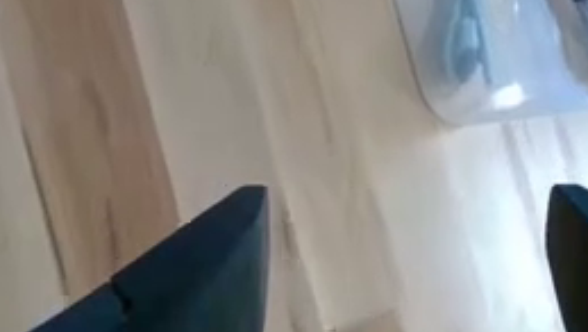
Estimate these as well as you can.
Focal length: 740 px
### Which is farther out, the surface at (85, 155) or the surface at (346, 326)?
I think the surface at (346, 326).

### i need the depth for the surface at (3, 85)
Maybe 23.0 cm.

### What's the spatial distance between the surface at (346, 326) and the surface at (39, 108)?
The distance is about 13.8 cm.

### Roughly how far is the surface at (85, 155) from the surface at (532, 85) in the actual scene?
Approximately 17.1 cm.

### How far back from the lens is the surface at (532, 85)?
Somewhere near 28.7 cm.

